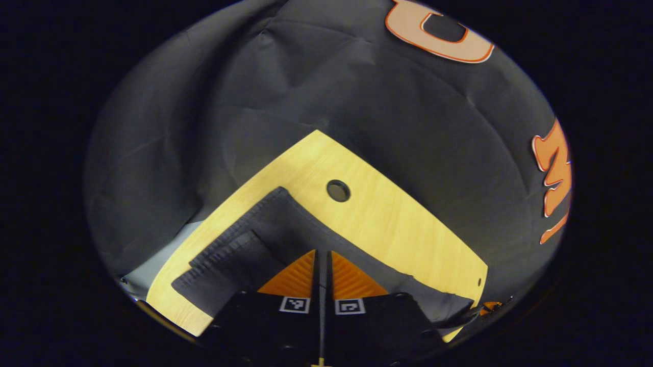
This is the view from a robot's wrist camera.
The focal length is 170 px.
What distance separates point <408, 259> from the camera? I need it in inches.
~12.0 inches

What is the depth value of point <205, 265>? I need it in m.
~0.154 meters

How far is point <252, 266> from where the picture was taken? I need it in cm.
~18.9 centimeters

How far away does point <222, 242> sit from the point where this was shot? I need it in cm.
~18.9 centimeters

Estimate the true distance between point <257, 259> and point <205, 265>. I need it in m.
~0.083 meters

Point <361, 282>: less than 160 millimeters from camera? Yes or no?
Yes

